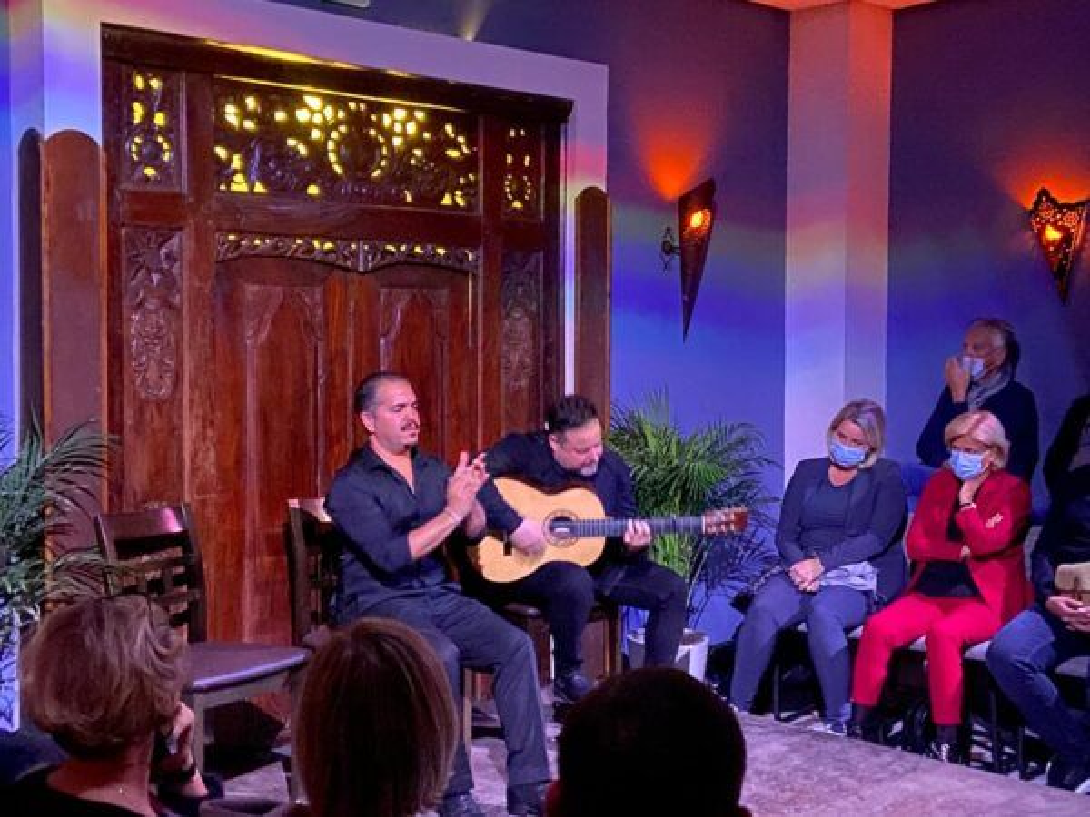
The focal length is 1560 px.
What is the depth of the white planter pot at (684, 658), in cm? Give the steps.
Endpoints: (626, 642), (708, 657)
Real size ≈ 33.0 cm
Apparent size = sqrt((708 - 626)^2 + (657 - 642)^2) = 83 px
Depth = focal length * real size / apparent size = 1560 * 33.0 / 83 = 620.2 cm
